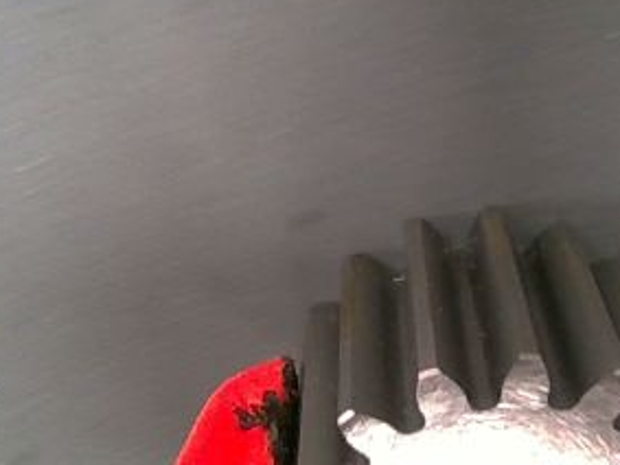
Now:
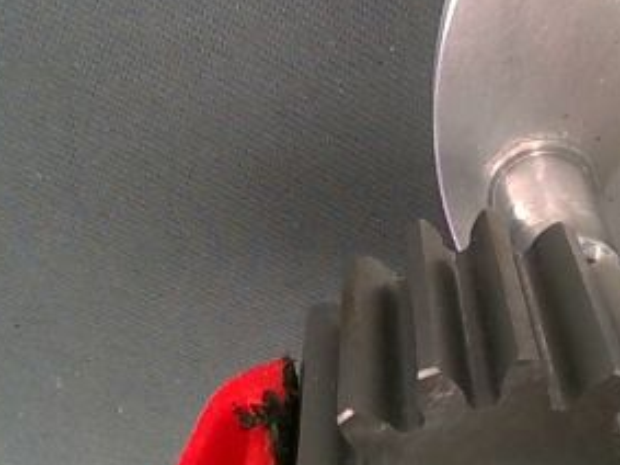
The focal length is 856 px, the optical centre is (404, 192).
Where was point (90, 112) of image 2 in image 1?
out of view
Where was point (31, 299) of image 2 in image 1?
[386, 184]
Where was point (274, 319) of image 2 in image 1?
out of view
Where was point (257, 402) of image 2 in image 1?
on the gripper
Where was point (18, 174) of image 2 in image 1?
out of view
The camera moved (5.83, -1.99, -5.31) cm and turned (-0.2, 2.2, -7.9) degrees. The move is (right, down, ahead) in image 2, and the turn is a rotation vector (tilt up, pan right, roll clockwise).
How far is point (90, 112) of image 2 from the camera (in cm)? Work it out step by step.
Same point in image 1: out of view, so can't triangulate
Estimated depth ≈ 12.7 cm
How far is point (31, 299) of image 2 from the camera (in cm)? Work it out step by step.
Same point in image 1: (386, 184)
Lens distortion: small
Corrected for the turn = (386, 184) rotated by (0.2, -2.2, 7.9) degrees = (355, 176)
Shift in x = 355 - 31 = 324 px
Pixels from centre = 355 - 404 = -49 px
Depth = (focal length · move right - pixels from centre · move ahead) / shift = (856 · 5.83 - (-49) · (-5.31)) / 324 = (4990.48 - 260.19) / 324 = 4730.29 / 324 = 14.6 cm
